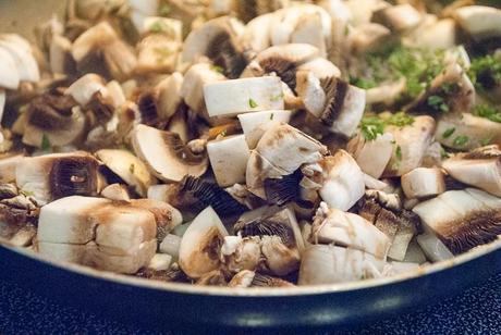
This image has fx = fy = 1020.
Input: Can you estimate how far the white mushroom cap near x=349, y=232 is from the quartered mushroom near x=97, y=234, in centimeters? Reply in plain English.
Output: Just about 6.7 cm.
Input: Can you estimate how far the spot at pixel x=16, y=113 is from the mushroom skin near x=167, y=154, in centimeters? Reply in plain English.
Output: Just about 7.0 cm.
Input: Can you estimate how far the spot at pixel x=112, y=24 is from the spot at pixel x=305, y=87, in centimeters? Reply in plain English.
Output: Just about 10.4 cm.
Input: I'd like the distance from the camera to the mushroom skin near x=167, y=154. Measure in centimeters. Reply in plain English.
Output: The camera is 30.6 cm from the mushroom skin near x=167, y=154.
